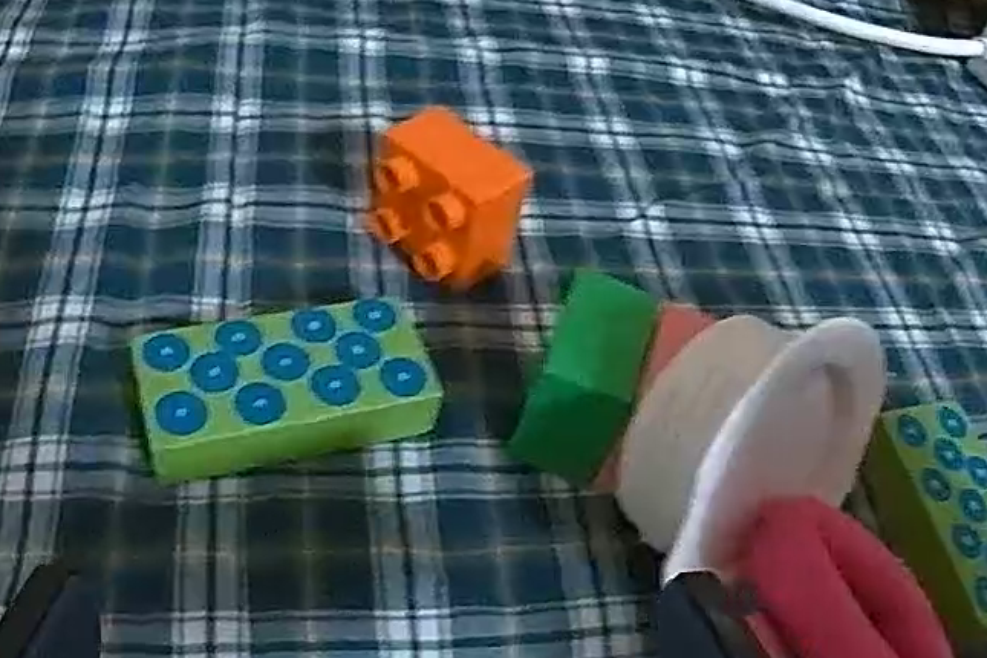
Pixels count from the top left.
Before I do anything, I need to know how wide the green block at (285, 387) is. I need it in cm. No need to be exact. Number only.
3
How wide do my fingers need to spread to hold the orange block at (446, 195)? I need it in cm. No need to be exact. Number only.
4
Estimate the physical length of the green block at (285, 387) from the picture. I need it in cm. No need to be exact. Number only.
6
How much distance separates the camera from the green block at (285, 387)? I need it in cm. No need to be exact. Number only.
19
